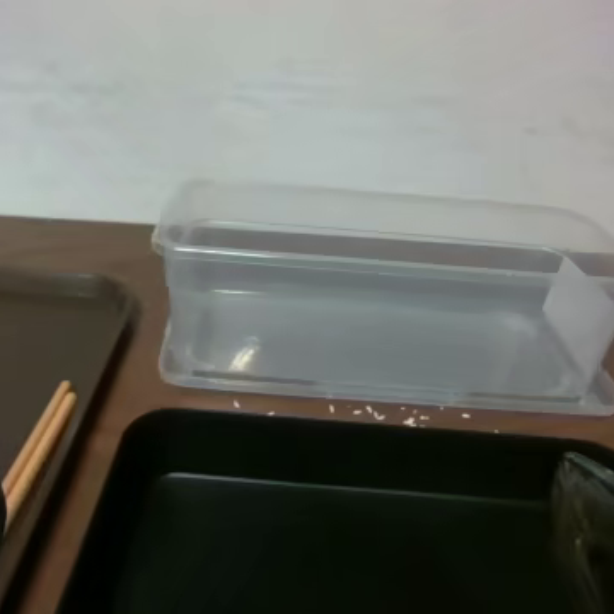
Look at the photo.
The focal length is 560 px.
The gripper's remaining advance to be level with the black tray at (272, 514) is 5.9 inches.
